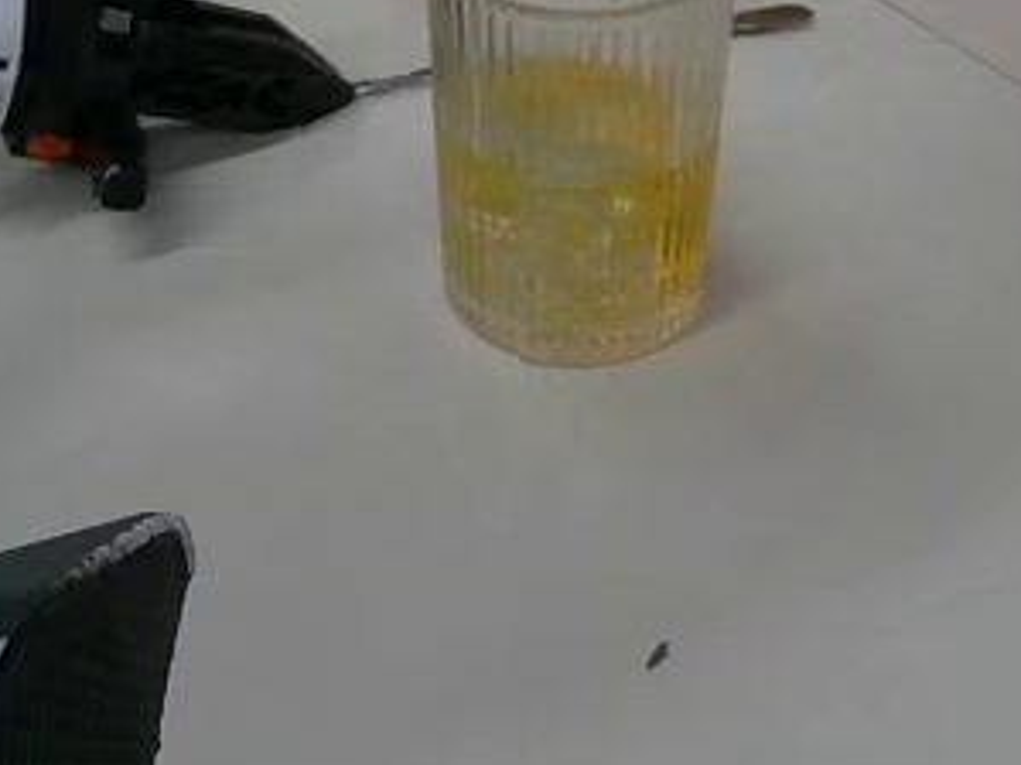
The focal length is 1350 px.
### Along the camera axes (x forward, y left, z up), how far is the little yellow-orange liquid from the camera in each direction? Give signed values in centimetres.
(30.2, -1.4, 6.2)

